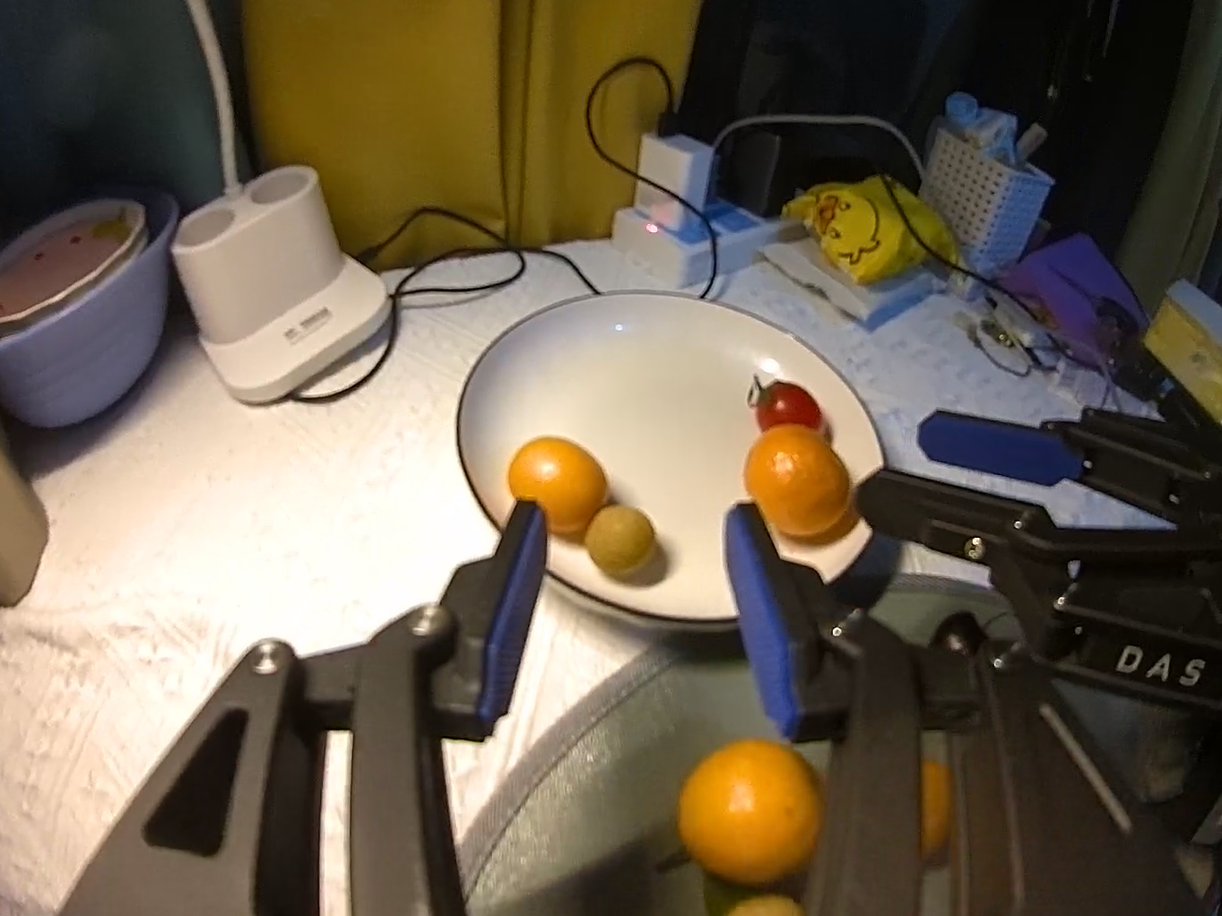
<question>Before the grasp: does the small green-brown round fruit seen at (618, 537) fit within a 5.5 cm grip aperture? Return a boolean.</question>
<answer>True</answer>
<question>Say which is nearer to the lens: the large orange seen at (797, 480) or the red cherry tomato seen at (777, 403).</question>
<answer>the large orange</answer>
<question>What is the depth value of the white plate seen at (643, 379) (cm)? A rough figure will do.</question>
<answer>That's 27 cm.</answer>
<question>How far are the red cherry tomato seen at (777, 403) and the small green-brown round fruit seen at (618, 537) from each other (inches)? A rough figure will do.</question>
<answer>It's about 4 in.</answer>
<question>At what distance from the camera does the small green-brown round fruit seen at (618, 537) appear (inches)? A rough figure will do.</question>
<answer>Somewhere near 7 in.</answer>
